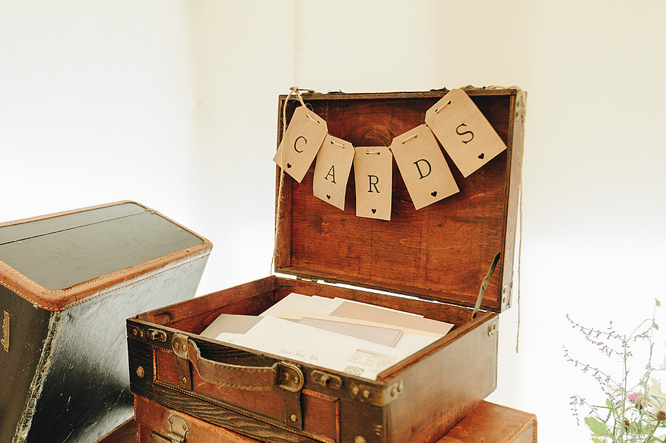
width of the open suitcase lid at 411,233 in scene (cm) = 33.9
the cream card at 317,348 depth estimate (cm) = 84.8
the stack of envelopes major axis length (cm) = 30.4
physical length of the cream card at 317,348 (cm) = 22.1
